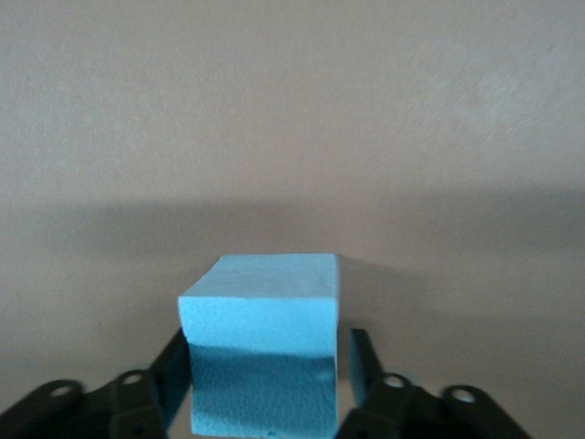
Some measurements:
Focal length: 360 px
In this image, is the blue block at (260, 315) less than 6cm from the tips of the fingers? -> Yep
